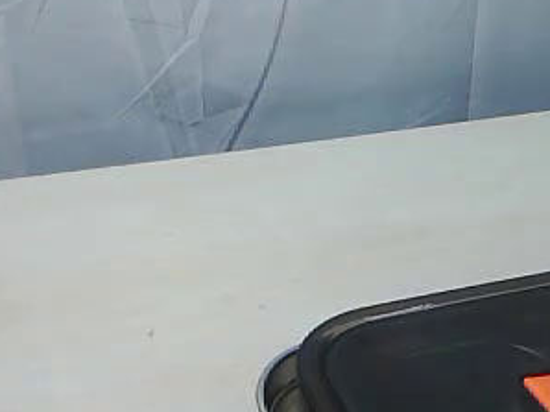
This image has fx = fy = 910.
Query: Please identify which of pixel 469,65 and pixel 13,368 is nearest the camera. Answer in a sentence.
Result: That's pixel 13,368.
Query: What depth would a depth sensor at the camera report for pixel 298,315, in millimeters? Answer in a sentence.
Result: It's roughly 497 millimetres from the lens.
Query: For this image, determine the depth of pixel 24,357. Use millimeters. Tell me briefly.
Result: Close to 461 millimetres.
Query: What's the distance to pixel 358,279 from the camera position, in millimeters? Answer in a sentence.
Result: It's about 531 millimetres away.
Query: Guess how far pixel 397,287 is from the lens. Use millimeters. Tell me briefly.
Result: Close to 525 millimetres.
